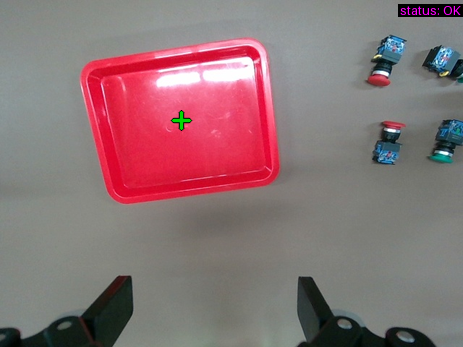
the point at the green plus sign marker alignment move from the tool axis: left 0.089 m; up 0.136 m
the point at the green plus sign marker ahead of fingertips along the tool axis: 0.374 m
